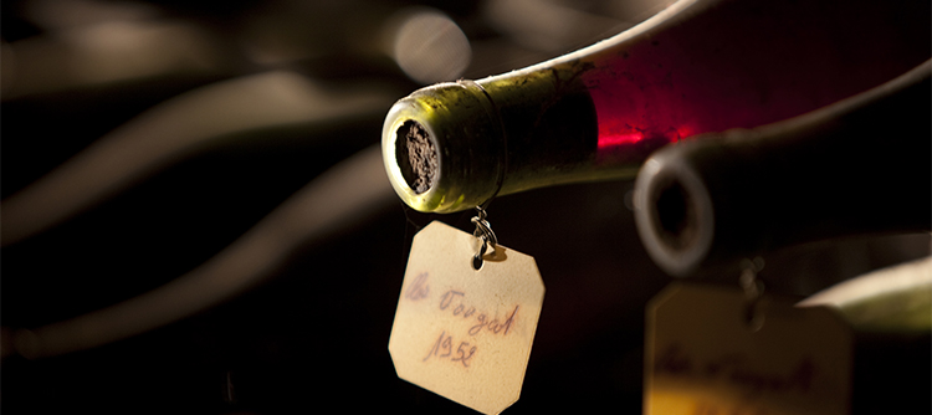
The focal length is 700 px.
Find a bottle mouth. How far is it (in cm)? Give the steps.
Pixel: (444, 148)
Edges: (440, 213), (446, 83)
Size in the image = √((446 − 440)² + (213 − 83)²) = 130 px
True size ≈ 2.9 cm
Depth = focal length × true size / size in the image = 700 × 2.9 / 130 = 15.6 cm
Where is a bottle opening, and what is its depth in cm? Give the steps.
Pixel: (416, 155)
Edges: (409, 119), (424, 191)
Size in the image = √((424 − 409)² + (191 − 119)²) = 74 px
True size ≈ 1.7 cm
Depth = focal length × true size / size in the image = 700 × 1.7 / 74 = 16.1 cm
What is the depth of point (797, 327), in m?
0.183
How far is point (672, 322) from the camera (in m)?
0.187
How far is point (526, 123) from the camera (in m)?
0.163
